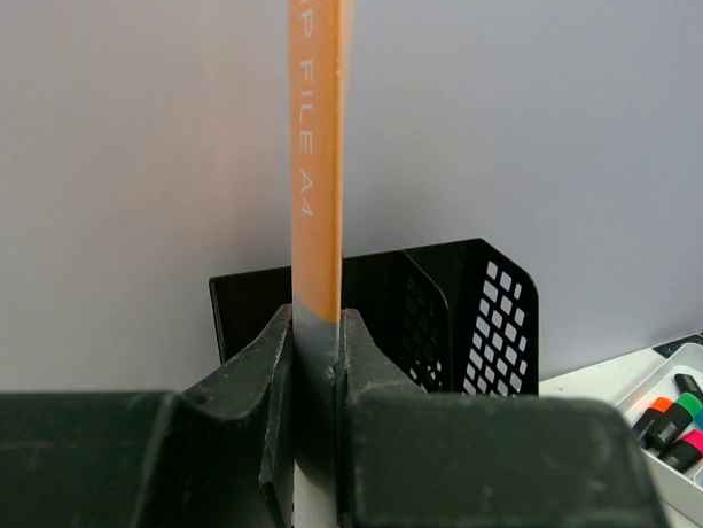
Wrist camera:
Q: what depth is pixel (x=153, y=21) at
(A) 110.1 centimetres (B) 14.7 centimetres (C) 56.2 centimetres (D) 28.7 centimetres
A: (D)
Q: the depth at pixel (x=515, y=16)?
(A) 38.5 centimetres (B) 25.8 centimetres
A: (A)
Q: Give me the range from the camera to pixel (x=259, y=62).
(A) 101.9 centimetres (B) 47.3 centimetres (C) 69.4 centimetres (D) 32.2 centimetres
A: (D)
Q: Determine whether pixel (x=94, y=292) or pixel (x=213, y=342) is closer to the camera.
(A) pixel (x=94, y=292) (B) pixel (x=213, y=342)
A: (A)
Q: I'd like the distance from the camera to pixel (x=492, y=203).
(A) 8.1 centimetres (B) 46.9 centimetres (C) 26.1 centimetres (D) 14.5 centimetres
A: (B)
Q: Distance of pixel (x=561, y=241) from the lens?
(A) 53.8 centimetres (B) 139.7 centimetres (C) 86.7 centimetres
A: (A)
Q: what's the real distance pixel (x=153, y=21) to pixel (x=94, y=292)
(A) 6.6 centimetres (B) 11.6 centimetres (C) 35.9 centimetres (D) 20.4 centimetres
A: (D)
